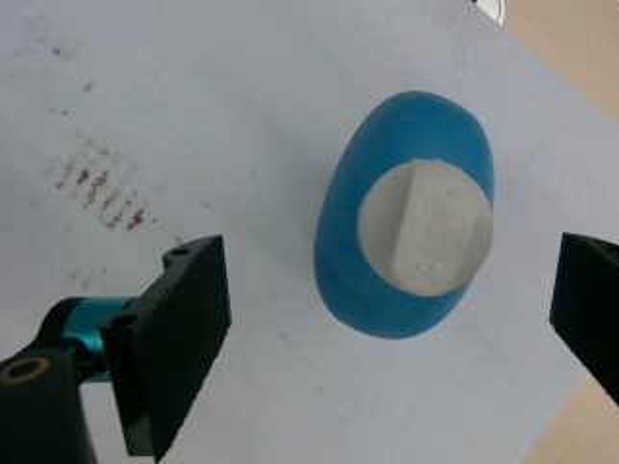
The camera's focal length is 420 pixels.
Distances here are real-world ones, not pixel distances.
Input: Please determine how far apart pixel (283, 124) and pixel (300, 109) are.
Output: 0.016 metres
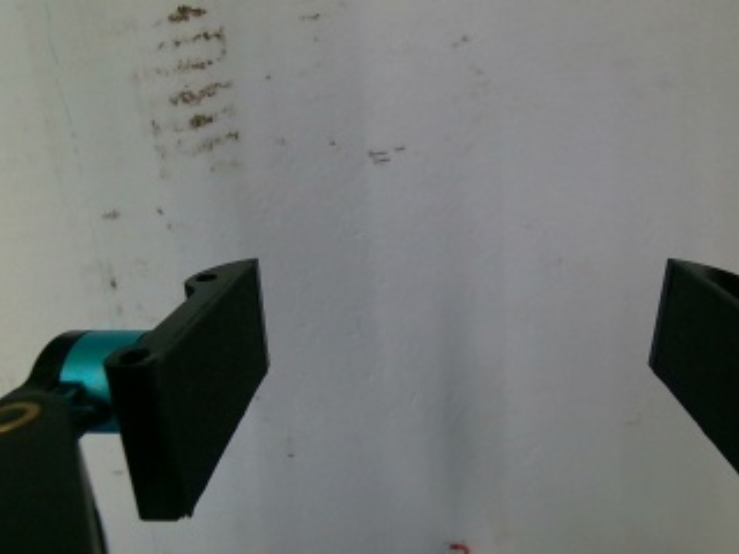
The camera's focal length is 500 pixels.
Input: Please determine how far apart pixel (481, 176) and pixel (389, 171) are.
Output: 0.040 metres
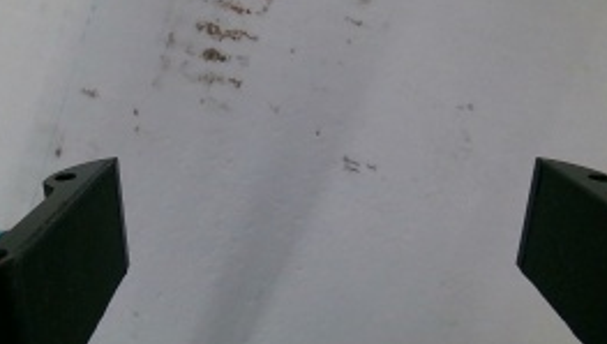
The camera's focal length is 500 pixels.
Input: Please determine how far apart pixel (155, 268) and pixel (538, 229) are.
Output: 0.182 metres
